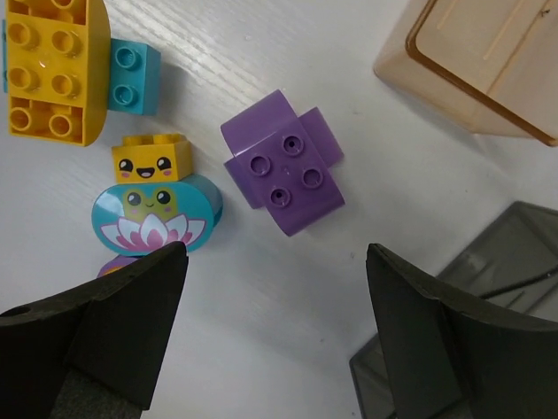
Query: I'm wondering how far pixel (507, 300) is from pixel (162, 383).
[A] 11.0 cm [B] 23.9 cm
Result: [B]
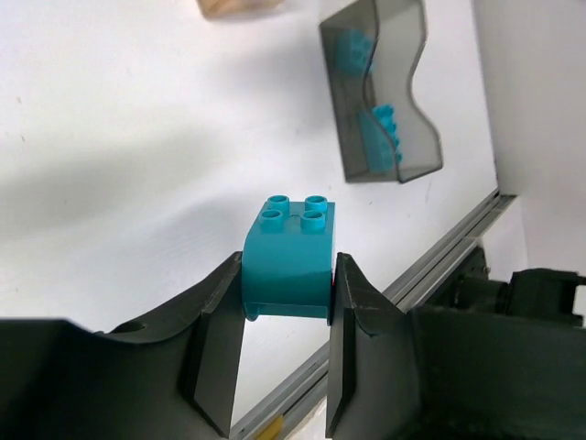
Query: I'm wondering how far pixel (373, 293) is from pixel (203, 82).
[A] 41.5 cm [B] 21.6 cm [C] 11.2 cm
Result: [B]
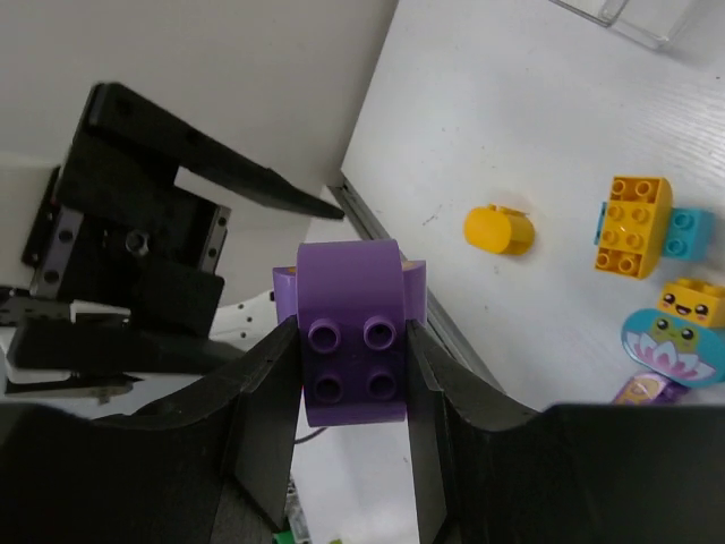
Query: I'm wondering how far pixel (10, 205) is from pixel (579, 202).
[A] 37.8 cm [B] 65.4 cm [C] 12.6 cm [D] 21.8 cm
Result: [A]
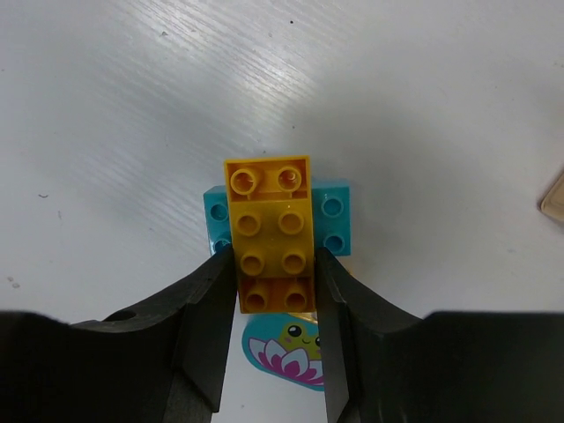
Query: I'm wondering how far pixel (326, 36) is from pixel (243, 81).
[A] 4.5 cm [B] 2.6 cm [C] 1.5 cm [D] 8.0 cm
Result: [A]
